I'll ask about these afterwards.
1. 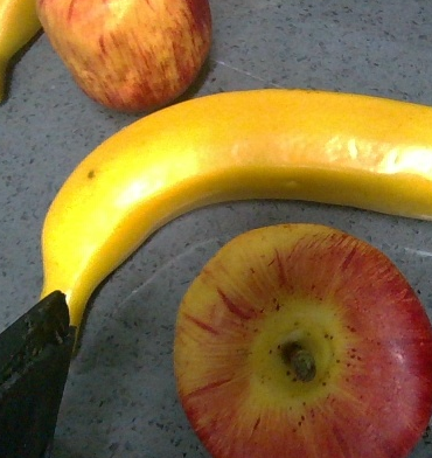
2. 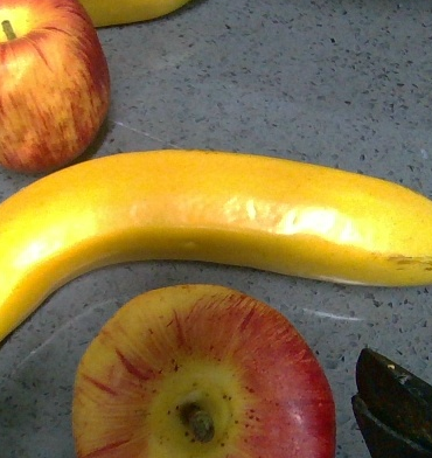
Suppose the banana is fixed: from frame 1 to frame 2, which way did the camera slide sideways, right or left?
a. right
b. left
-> a
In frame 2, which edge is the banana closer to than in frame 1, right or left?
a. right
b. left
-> b
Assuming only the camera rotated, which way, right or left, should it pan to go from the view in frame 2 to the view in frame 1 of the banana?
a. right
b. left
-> b
